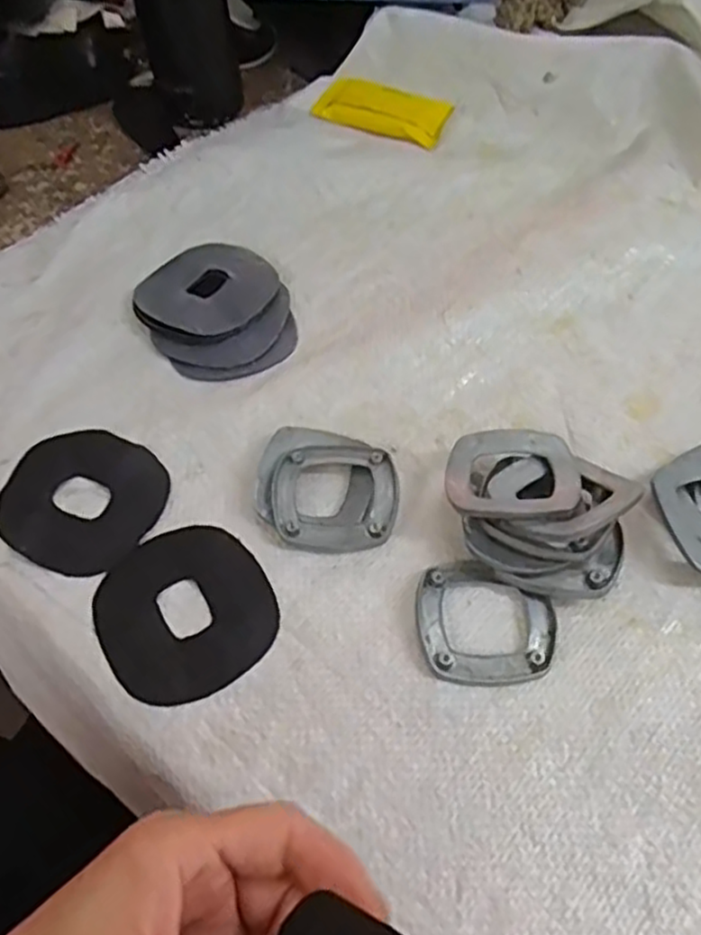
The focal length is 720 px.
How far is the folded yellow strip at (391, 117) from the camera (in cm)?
53.7
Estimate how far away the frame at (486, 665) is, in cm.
32.4
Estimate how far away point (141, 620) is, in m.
0.330
